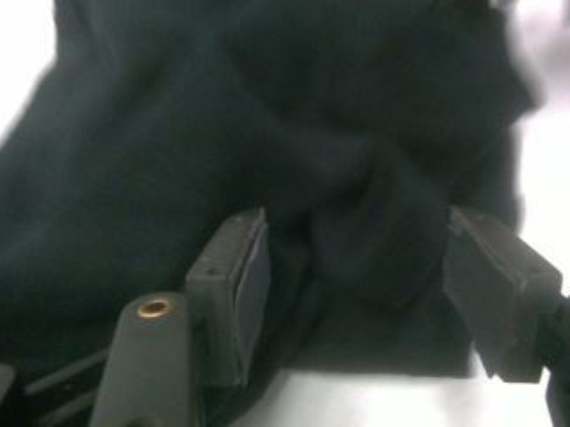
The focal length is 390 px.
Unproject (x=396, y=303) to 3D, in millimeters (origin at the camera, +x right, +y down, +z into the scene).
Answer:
(31, 25, 105)

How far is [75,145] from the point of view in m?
0.10

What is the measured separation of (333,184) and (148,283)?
0.188 ft

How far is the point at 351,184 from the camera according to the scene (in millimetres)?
117

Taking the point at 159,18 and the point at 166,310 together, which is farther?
the point at 159,18

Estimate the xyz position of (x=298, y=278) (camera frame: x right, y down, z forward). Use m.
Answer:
(0.004, 0.018, 0.107)

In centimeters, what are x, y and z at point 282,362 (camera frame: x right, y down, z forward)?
(0.0, 3.8, 9.8)

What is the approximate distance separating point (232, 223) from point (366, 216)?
0.04 m

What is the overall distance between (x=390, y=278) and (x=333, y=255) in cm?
1.7

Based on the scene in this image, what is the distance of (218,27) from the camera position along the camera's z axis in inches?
4.21

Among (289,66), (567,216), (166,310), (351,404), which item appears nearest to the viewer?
(166,310)

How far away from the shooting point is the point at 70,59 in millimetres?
125

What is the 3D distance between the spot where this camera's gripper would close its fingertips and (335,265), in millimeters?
12

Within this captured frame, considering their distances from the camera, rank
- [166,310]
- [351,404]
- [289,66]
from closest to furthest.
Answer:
1. [166,310]
2. [351,404]
3. [289,66]

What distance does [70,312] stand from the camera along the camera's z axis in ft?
0.32

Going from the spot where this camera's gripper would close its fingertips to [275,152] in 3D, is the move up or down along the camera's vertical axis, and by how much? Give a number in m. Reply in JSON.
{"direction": "up", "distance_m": 0.024}

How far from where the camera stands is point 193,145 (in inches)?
3.99

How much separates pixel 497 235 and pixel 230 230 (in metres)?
0.06

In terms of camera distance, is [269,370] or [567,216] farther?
[567,216]

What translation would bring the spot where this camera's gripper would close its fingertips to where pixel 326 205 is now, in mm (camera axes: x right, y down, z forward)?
(-7, -9, 4)

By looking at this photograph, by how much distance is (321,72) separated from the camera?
12.4 cm

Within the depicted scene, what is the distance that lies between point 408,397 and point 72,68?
0.445 ft

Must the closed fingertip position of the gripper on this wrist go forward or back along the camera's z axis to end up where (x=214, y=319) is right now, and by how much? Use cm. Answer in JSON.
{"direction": "back", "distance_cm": 4.0}

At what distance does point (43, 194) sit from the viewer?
0.10 meters

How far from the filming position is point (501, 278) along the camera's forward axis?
0.230ft

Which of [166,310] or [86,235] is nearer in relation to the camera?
[166,310]

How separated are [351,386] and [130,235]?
6.7 cm
